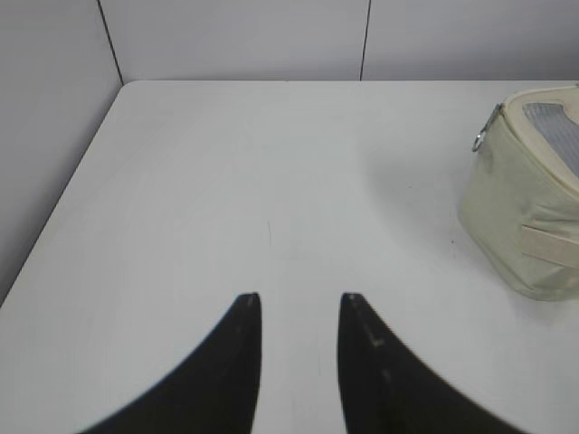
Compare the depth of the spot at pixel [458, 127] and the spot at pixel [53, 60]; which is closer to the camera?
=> the spot at pixel [53, 60]
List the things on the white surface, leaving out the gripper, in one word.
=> Bag
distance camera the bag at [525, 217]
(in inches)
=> 14.1 in
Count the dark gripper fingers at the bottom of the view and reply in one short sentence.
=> There are two gripper fingers.
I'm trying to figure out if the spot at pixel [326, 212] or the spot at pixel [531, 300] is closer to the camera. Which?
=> the spot at pixel [531, 300]
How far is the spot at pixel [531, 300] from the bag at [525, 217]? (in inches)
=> 4.0 in
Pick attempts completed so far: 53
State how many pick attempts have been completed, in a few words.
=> 53 pick attempts
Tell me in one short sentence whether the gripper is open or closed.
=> The gripper is open.
